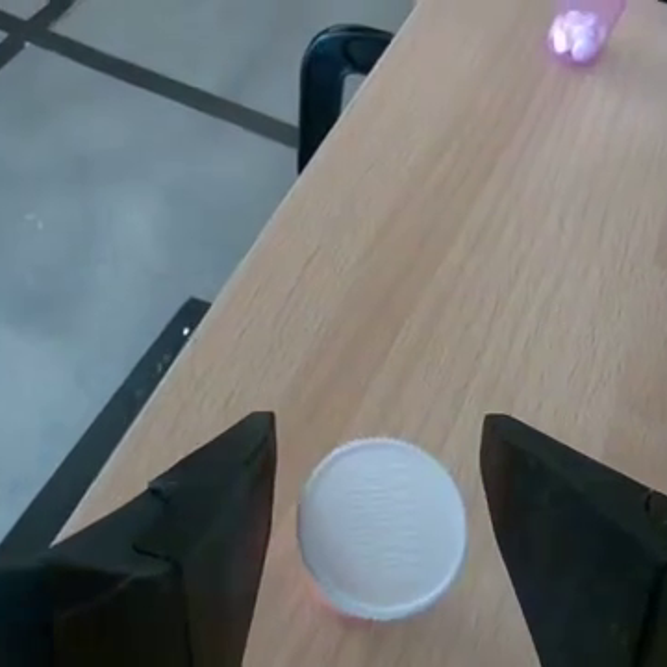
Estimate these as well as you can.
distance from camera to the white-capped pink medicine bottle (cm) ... 9
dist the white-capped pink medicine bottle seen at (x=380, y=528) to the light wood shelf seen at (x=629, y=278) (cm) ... 13
